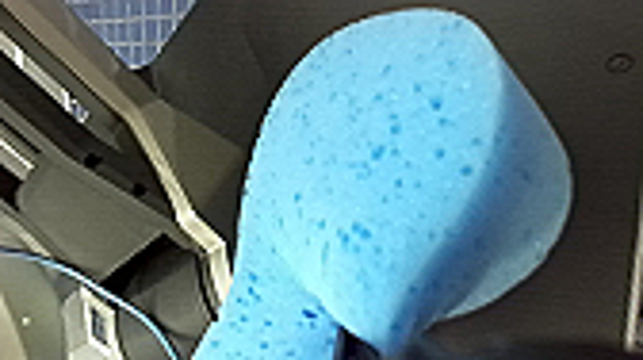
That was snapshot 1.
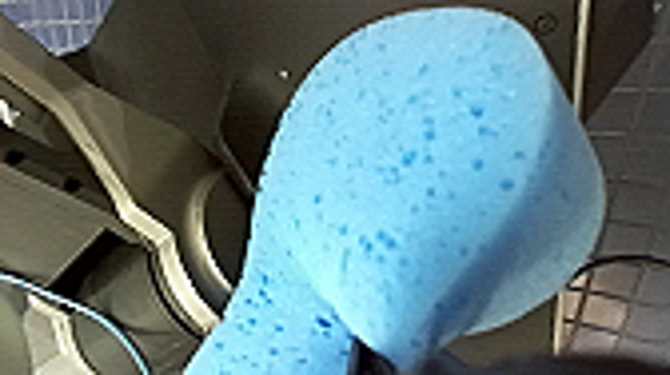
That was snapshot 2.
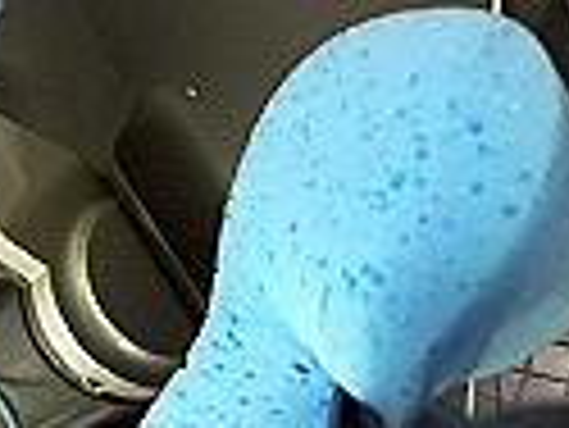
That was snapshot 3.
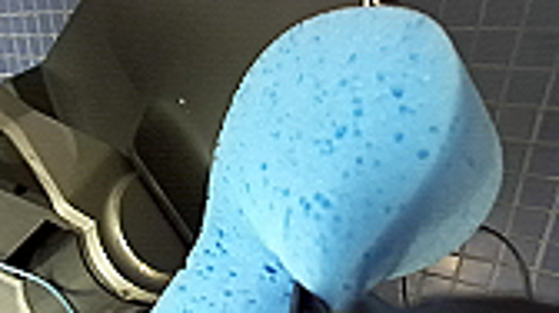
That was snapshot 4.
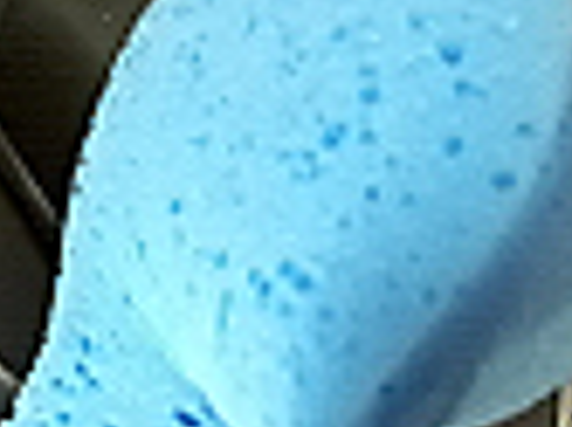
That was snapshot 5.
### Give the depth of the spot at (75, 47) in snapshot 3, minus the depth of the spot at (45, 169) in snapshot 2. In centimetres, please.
14.8 cm

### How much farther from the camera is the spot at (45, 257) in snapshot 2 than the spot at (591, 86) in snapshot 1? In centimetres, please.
5.7 cm

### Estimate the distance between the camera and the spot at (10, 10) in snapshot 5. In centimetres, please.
approx. 22.7 cm

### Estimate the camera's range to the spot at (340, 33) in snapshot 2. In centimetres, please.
approx. 21.6 cm

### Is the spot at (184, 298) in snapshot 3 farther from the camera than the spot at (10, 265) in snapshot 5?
yes

